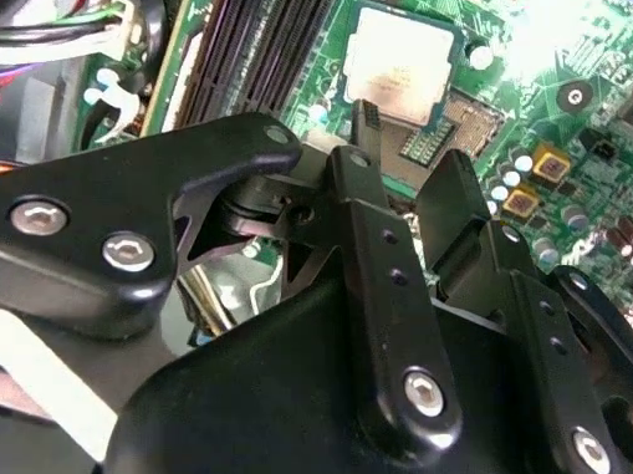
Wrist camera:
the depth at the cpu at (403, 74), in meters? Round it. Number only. 0.16
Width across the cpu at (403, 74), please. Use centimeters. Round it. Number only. 4
